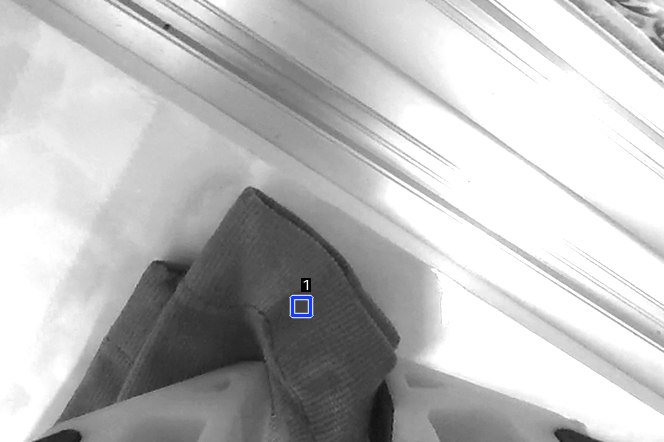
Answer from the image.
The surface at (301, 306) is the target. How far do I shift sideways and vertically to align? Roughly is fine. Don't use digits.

three millimetres to the left, then twenty-two millimetres up

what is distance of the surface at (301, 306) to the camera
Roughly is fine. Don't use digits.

eighty millimetres

